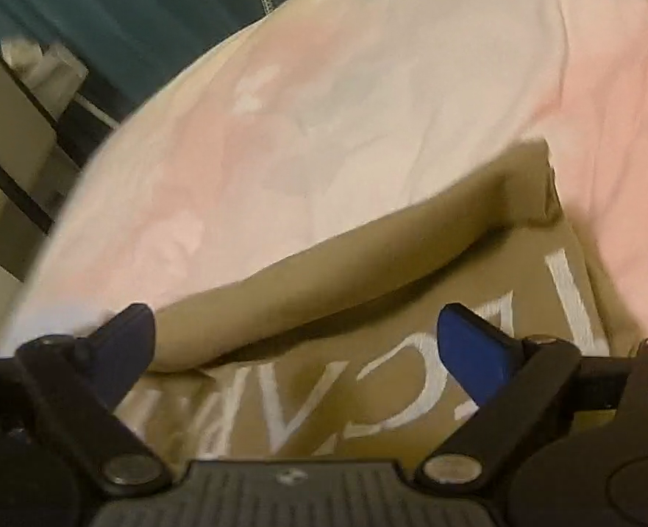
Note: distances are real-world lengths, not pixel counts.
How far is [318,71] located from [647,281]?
337 millimetres

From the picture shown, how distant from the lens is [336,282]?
211 mm

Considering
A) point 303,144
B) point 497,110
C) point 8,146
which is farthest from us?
point 8,146

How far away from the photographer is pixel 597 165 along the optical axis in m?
0.238

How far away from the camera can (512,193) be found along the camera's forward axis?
197mm

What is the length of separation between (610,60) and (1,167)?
4.343ft

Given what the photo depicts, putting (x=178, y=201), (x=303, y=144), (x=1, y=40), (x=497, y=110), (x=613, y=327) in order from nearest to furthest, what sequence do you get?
(x=613, y=327) < (x=497, y=110) < (x=303, y=144) < (x=178, y=201) < (x=1, y=40)

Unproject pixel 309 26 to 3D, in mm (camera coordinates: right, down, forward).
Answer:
(-13, -233, 504)

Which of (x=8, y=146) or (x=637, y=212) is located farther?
(x=8, y=146)

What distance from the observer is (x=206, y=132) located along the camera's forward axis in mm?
510

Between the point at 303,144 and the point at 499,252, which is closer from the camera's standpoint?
the point at 499,252

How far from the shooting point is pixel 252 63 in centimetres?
52.6

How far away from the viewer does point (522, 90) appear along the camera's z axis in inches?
11.48

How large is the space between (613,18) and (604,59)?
0.123ft

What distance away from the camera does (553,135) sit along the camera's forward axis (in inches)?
10.41

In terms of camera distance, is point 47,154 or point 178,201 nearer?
point 178,201

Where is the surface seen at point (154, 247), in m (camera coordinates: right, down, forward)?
(-0.147, -0.012, 0.458)

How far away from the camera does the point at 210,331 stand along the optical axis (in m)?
0.239

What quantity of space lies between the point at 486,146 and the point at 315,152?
0.451ft

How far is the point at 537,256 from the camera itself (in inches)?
7.59

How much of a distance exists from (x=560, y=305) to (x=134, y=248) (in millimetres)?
390

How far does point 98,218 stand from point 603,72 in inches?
19.71

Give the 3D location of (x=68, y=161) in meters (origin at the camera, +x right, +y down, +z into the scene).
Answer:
(-0.794, -0.300, 1.542)
